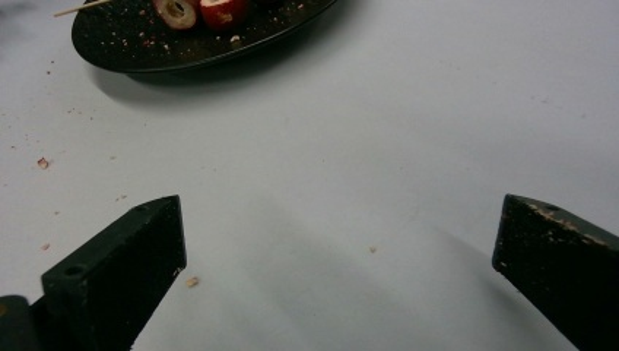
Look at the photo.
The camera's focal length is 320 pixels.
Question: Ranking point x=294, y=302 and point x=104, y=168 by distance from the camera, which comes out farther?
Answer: That would be point x=104, y=168.

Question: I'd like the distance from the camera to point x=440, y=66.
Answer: Close to 6.5 inches.

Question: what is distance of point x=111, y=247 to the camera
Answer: Depth: 2.4 inches.

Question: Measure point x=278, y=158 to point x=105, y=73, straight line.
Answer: ~6.2 inches

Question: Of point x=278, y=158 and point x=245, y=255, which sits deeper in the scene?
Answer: It would be point x=278, y=158.

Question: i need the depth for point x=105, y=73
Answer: 8.6 inches.

